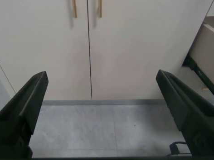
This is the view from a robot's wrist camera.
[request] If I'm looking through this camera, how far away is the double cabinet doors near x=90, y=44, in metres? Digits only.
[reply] 0.546
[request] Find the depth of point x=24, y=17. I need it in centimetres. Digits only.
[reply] 45.7
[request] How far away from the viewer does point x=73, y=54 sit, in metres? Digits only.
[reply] 0.573
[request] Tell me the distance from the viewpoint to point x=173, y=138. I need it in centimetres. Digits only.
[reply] 77.2
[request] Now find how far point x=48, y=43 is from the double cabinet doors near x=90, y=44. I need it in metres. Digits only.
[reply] 0.156
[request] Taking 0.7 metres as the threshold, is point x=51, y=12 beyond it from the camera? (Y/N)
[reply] N.
